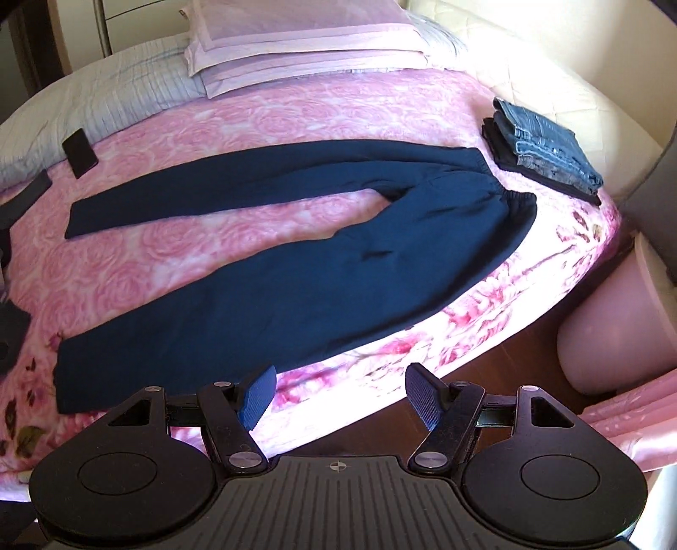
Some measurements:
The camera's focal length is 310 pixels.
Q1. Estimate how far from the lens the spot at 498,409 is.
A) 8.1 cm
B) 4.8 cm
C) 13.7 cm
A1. A

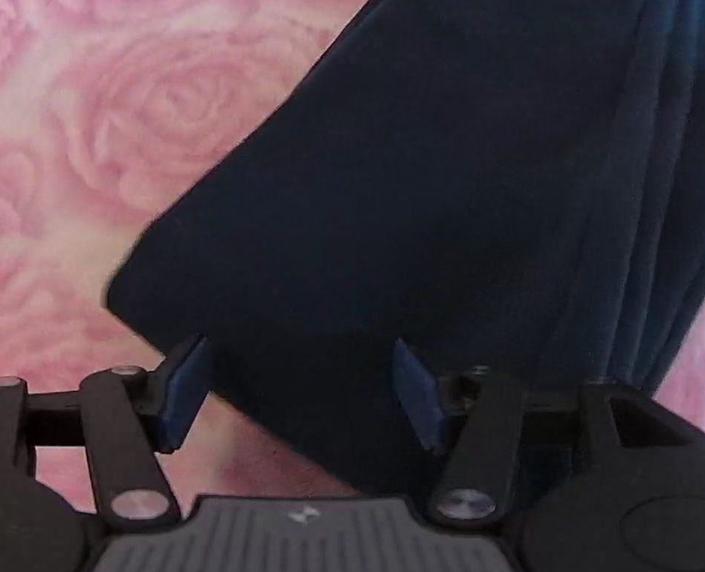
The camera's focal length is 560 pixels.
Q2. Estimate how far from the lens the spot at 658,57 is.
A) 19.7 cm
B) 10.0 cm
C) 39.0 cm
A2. A

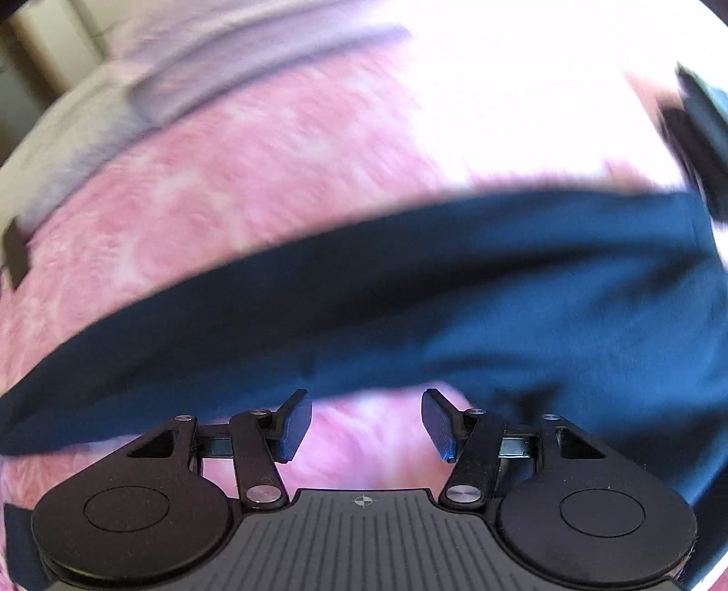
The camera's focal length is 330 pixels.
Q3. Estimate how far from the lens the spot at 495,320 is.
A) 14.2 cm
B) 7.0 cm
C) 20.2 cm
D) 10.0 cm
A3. C

